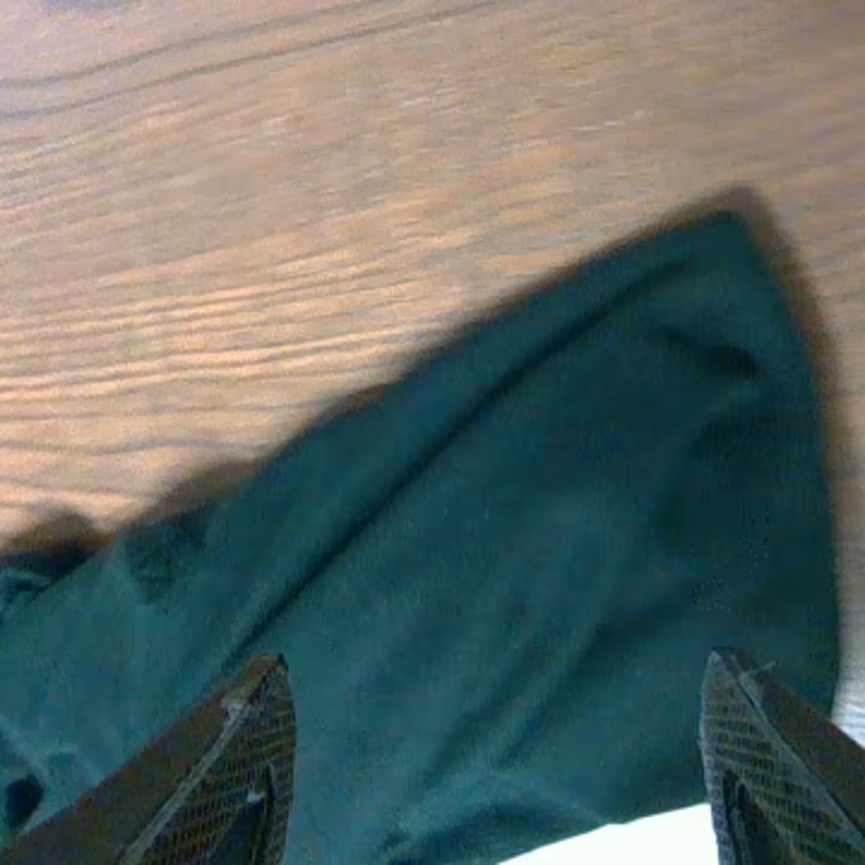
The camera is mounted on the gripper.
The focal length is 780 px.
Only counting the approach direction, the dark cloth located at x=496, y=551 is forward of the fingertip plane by 5.2 in.
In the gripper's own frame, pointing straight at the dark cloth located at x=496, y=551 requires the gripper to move down.
